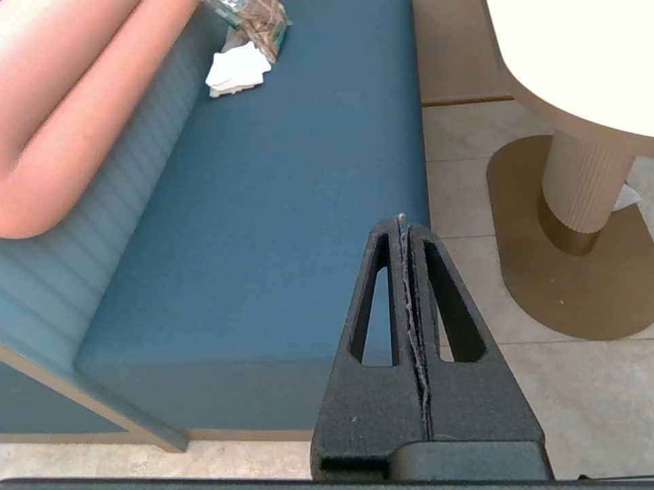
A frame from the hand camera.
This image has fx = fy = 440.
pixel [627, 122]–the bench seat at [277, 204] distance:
57.1 centimetres
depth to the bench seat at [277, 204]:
78.8 centimetres
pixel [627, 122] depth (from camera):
30.4 centimetres
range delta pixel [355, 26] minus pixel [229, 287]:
45.7 centimetres
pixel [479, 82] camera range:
161.2 centimetres
